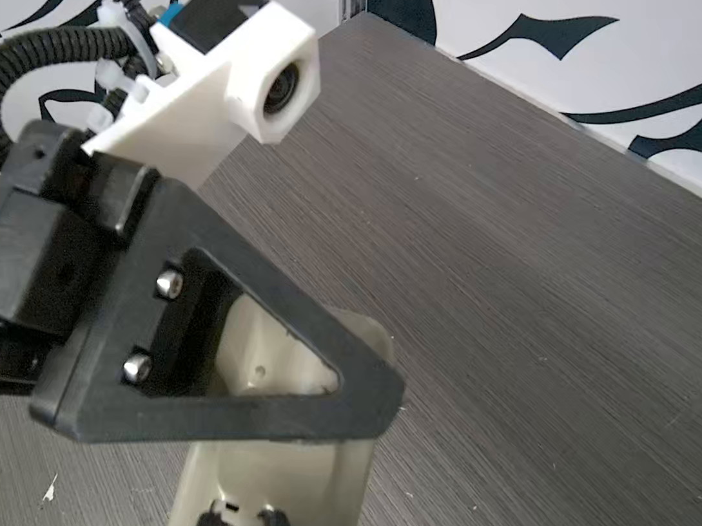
the point at (x=555, y=438) or the point at (x=444, y=67) in front: the point at (x=555, y=438)
the point at (x=240, y=510) or the point at (x=650, y=168) in front: the point at (x=240, y=510)
the point at (x=685, y=358) or the point at (x=250, y=96) in front: the point at (x=250, y=96)
the point at (x=534, y=295) camera distance: 42 centimeters
measured distance the point at (x=250, y=96) to the point at (x=555, y=438): 33 centimeters
true distance the point at (x=240, y=510) to the point at (x=685, y=358): 39 centimeters
